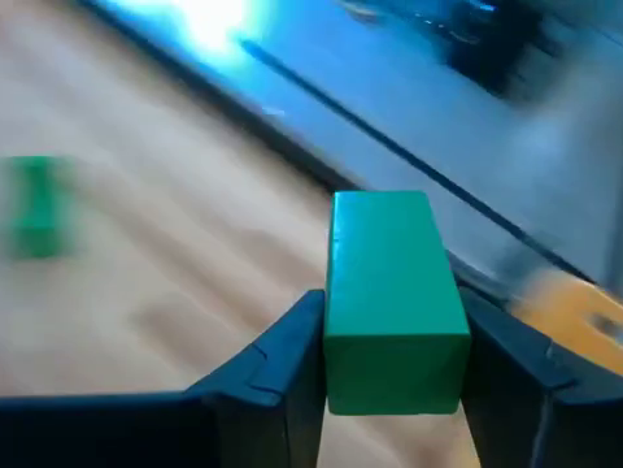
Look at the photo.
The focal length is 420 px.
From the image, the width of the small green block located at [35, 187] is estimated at 3.4 centimetres.
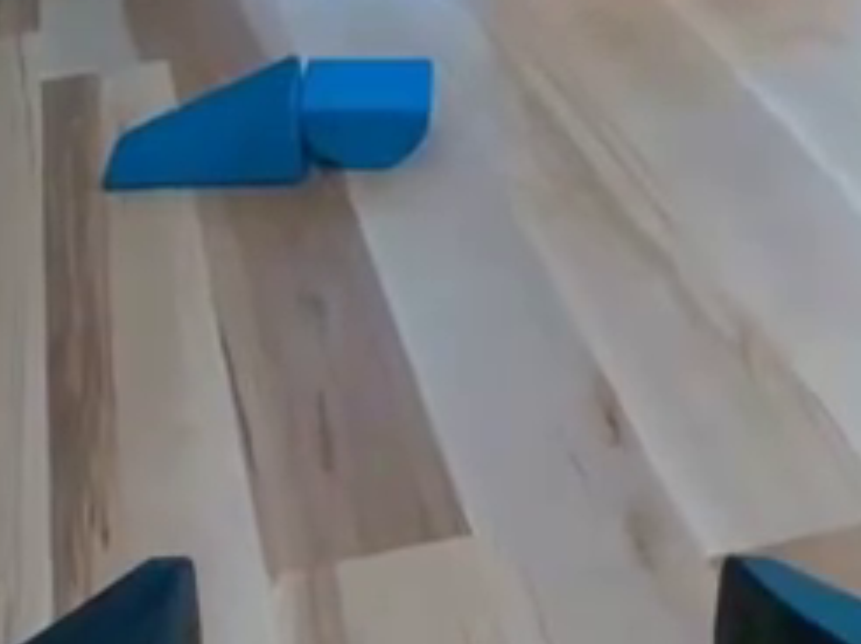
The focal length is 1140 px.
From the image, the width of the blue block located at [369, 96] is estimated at 3.6 centimetres.
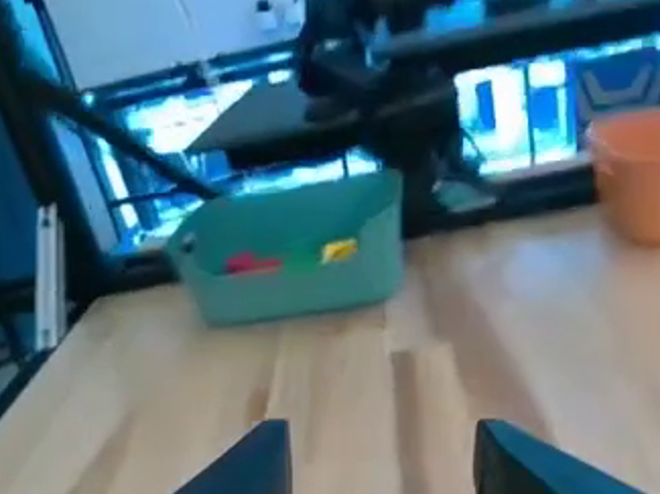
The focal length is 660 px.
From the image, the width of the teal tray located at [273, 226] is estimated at 18.9 centimetres.
